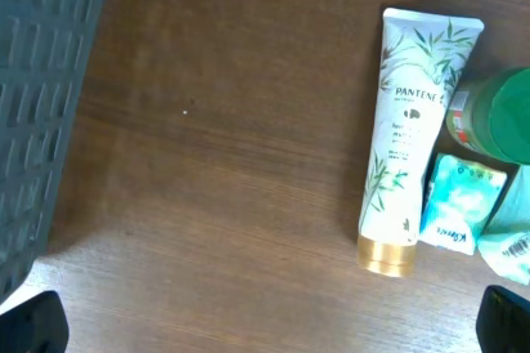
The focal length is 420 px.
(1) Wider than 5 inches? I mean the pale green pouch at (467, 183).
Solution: nope
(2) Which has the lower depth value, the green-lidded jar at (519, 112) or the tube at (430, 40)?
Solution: the green-lidded jar
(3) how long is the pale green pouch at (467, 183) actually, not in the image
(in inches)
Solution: 2.9 inches
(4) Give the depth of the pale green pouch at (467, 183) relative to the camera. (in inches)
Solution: 13.2 inches
